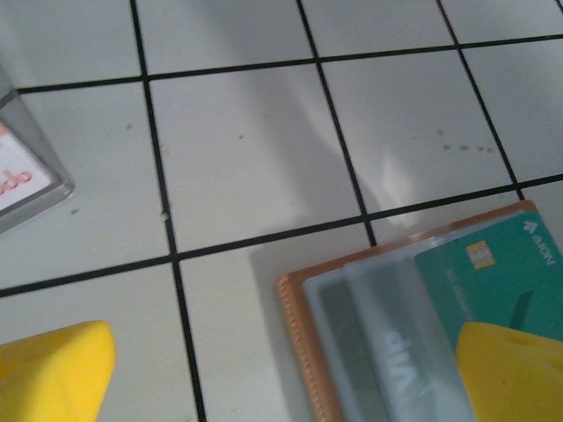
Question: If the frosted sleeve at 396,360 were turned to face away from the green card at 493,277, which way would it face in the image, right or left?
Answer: left

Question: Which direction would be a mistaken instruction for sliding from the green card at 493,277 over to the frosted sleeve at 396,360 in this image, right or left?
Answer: right

